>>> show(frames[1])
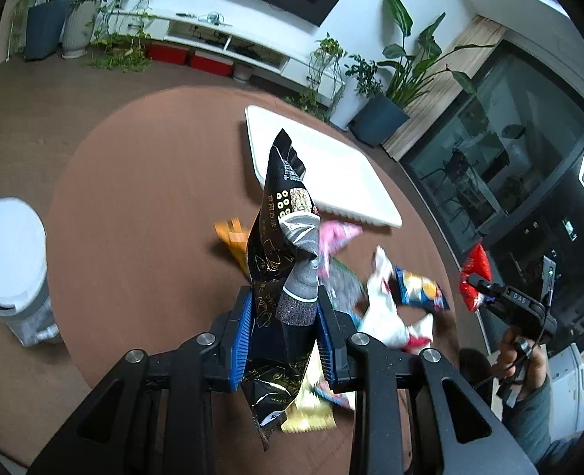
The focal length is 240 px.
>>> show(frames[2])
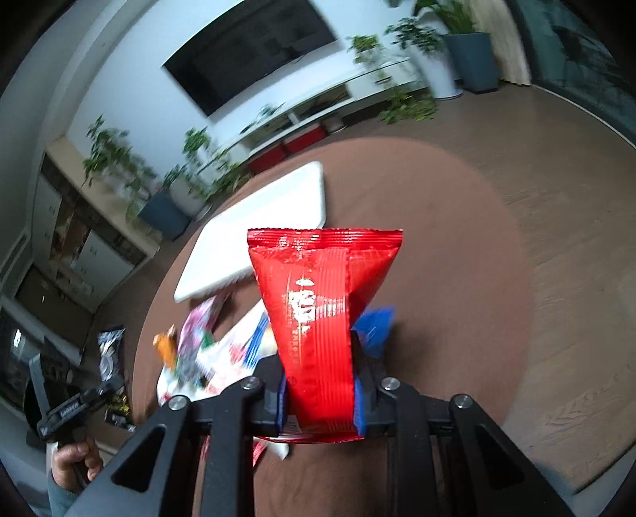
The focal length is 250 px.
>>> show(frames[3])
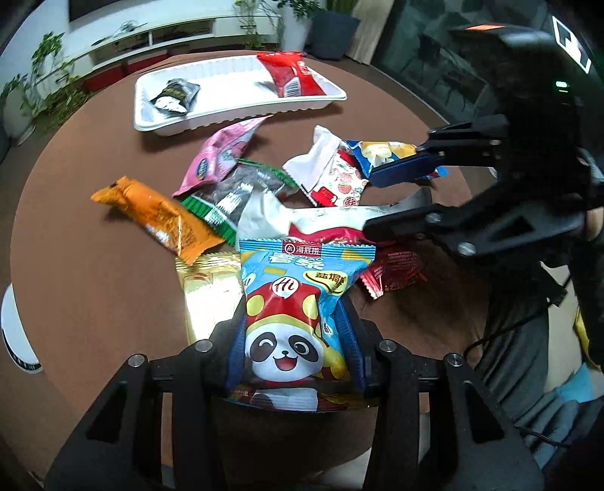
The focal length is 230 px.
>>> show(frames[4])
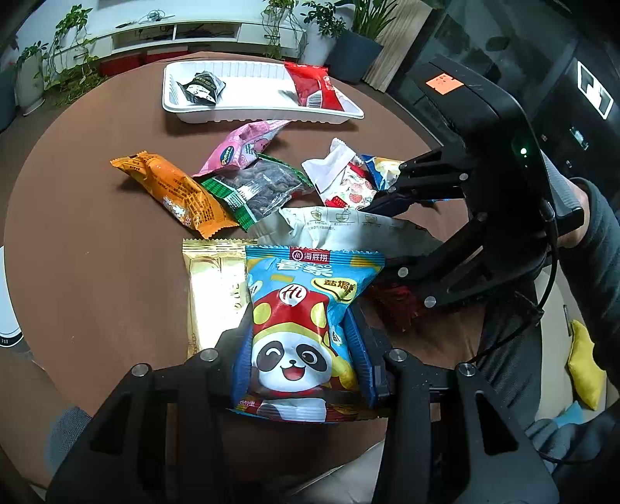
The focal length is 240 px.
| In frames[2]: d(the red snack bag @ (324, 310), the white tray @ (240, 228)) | 14.8 inches |
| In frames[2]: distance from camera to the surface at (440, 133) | 43.1 inches |
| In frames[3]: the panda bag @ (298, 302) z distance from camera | 4.0 inches |
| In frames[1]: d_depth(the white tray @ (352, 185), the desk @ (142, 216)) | 9.6 inches |
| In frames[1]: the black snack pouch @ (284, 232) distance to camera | 3.9 inches |
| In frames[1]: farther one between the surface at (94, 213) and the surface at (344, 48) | the surface at (344, 48) |
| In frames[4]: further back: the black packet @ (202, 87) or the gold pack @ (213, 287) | the black packet |
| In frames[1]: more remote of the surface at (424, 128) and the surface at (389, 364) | the surface at (424, 128) |
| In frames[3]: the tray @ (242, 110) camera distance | 10.7 inches |
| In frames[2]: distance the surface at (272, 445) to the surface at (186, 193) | 92.5 inches |
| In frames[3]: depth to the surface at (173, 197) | 8.6 inches |
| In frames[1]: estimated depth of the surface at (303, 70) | 70.7 inches |
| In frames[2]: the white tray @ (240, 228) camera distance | 16.5 inches |
